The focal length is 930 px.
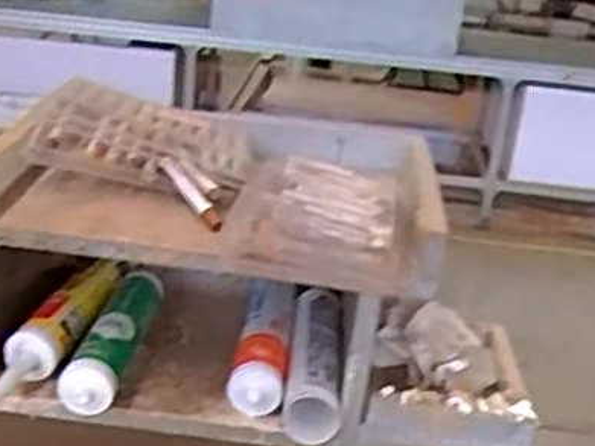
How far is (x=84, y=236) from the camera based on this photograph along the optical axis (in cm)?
80.2

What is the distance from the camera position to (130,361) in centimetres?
89.4

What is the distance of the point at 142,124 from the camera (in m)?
0.93

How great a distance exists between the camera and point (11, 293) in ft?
3.15

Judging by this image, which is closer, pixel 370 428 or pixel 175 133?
pixel 370 428

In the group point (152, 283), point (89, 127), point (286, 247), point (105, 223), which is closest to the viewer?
point (286, 247)

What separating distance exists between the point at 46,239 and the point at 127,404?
0.539ft

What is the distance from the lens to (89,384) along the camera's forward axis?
2.634ft

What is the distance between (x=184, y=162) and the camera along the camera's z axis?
0.89 meters

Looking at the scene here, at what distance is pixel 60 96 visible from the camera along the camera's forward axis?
1018 millimetres

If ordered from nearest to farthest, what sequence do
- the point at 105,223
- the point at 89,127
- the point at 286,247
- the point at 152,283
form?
the point at 286,247
the point at 105,223
the point at 89,127
the point at 152,283

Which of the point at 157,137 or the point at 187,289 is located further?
the point at 187,289

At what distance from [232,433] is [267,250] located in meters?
0.19

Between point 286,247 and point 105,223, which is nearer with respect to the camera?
point 286,247

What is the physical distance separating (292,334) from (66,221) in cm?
25.0

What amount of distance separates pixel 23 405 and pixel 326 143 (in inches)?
16.21

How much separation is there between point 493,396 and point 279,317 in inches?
9.39

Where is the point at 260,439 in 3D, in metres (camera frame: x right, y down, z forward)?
(-0.033, 0.193, 0.832)

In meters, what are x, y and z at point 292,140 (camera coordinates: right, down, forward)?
(-0.005, -0.088, 0.994)

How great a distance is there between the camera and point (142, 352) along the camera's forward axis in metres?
0.93

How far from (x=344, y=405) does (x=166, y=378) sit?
192mm

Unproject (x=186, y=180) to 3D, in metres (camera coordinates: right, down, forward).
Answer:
(-0.104, -0.040, 0.871)

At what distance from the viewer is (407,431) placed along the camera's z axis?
81.5 centimetres
